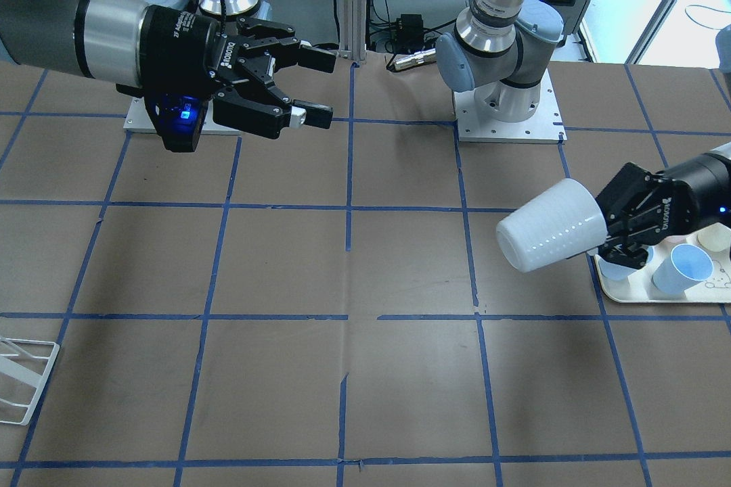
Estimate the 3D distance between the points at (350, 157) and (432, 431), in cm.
58.2
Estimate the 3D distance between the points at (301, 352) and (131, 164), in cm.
56.0
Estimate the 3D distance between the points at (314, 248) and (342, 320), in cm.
15.7
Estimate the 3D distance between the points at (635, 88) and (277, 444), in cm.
115.1
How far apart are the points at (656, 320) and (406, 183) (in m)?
0.548
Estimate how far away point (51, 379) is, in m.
0.772
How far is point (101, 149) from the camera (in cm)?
101.6
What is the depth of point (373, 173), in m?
1.017
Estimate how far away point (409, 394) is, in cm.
79.2
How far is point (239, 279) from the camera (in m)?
0.879
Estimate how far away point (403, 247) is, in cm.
93.1
